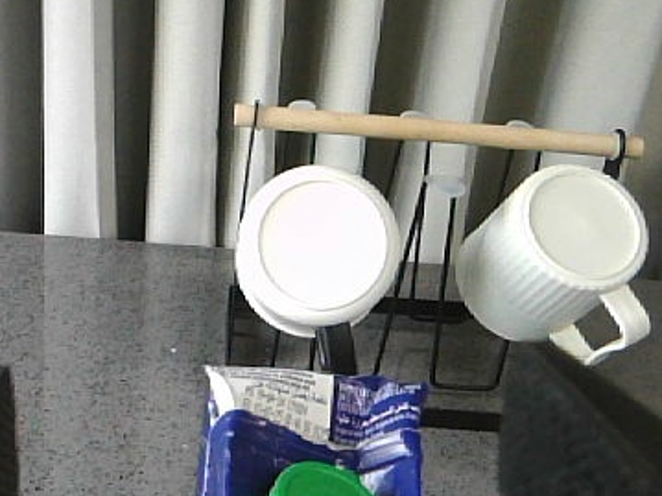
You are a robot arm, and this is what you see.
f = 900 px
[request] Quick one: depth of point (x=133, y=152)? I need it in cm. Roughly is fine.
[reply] approx. 72 cm
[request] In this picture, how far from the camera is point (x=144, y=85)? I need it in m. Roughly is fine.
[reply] approx. 0.70 m
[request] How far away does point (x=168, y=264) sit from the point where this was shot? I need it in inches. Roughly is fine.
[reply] approx. 28 in
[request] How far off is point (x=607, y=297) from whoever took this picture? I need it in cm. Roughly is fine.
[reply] approx. 50 cm
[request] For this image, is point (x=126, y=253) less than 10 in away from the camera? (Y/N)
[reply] N
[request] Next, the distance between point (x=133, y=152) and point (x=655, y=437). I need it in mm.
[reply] approx. 662 mm
